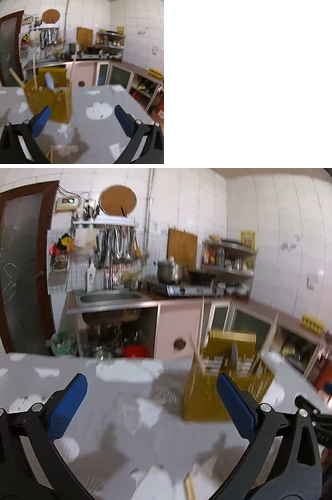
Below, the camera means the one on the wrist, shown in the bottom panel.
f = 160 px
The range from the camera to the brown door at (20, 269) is 843 millimetres.
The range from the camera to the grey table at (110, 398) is 303 millimetres.
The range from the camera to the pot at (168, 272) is 1256 millimetres.
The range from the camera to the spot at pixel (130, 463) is 184 millimetres.
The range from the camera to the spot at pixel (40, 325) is 1160 millimetres.
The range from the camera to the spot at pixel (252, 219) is 1492 millimetres.
